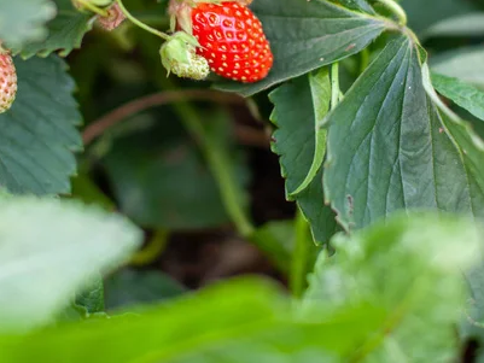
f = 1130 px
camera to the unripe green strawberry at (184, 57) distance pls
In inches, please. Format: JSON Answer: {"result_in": 9.9}
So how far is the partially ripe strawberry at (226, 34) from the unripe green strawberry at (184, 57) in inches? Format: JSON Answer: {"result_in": 0.5}
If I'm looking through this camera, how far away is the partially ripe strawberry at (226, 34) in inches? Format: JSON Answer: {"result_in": 10.1}
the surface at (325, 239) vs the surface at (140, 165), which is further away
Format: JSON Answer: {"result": "surface at (140, 165)"}
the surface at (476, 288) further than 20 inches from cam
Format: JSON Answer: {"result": false}
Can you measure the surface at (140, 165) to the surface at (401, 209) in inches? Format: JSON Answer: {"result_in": 5.0}
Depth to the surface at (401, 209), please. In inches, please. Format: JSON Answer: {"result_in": 10.3}
